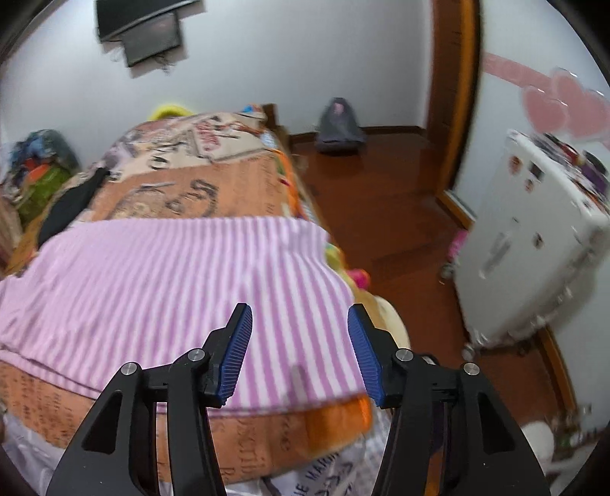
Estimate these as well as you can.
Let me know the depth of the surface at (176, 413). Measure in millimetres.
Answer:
48
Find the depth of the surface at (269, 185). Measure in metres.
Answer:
0.398
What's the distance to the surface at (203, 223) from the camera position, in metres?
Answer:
0.289
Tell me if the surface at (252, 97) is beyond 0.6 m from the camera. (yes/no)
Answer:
Yes
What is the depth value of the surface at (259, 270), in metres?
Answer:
0.239
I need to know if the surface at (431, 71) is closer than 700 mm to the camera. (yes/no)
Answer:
No
